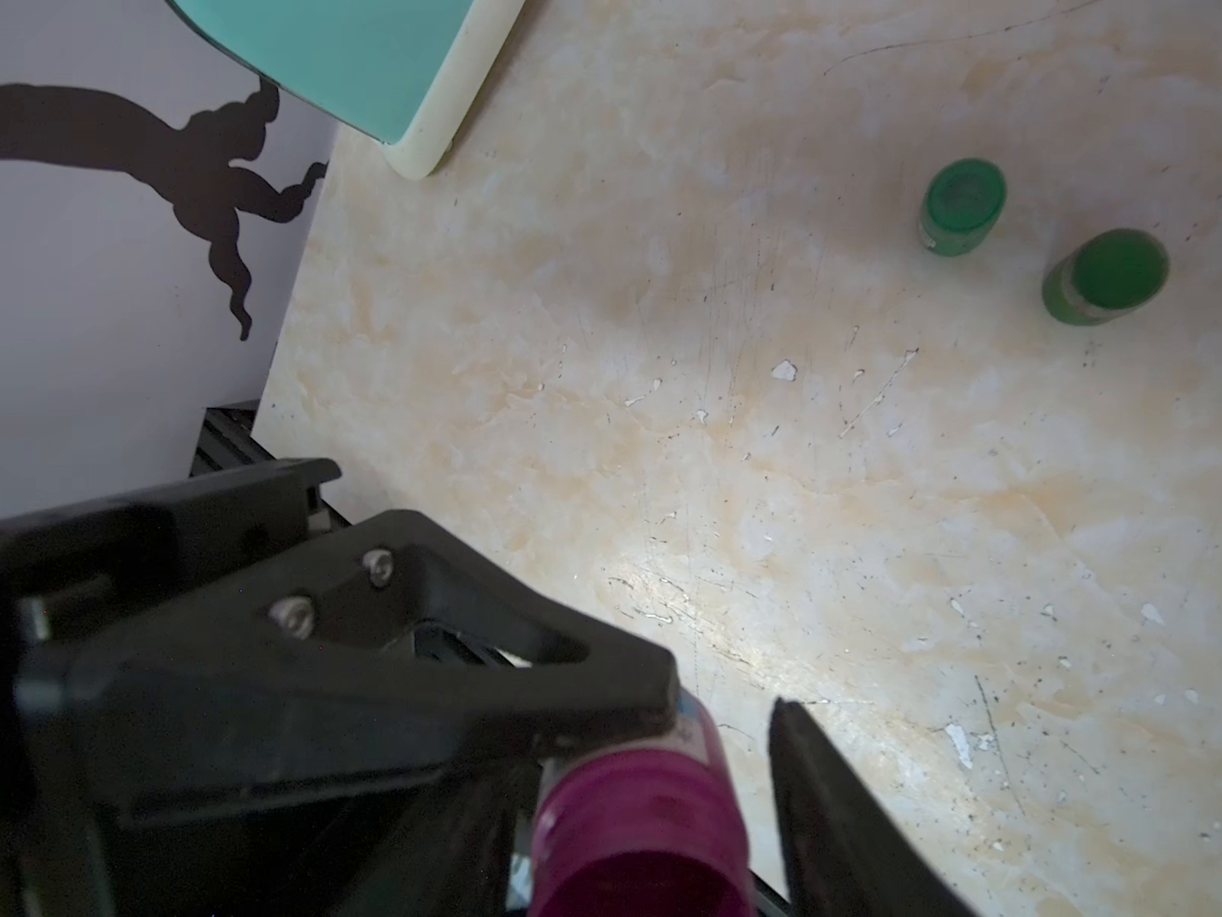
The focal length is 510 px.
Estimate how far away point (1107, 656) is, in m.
0.243
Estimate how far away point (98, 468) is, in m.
0.478
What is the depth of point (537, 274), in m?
0.371
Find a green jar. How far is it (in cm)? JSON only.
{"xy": [1110, 275], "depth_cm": 21.6}
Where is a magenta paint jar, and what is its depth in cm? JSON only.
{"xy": [656, 807], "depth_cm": 7.5}
